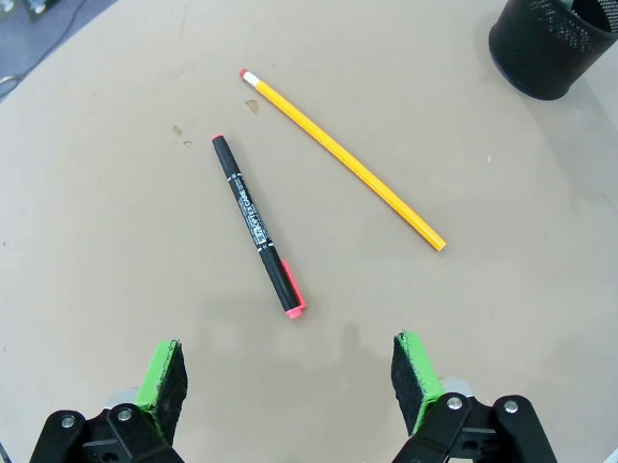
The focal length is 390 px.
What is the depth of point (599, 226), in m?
0.218
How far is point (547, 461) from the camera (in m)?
0.066
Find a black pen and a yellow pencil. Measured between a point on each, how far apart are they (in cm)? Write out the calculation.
Black pen: pixel (255, 227), depth ≈ 24.8 cm
Yellow pencil: pixel (343, 157), depth ≈ 24.8 cm
Offset in the image plane ≈ 7.4 cm
Depth offset = 24.8 − 24.8 = 0.0 cm
Distance = √(offset in the image plane² + depth offset²) = √(7.4² + 0.0²) = 7.4 cm
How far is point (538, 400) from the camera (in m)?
0.213
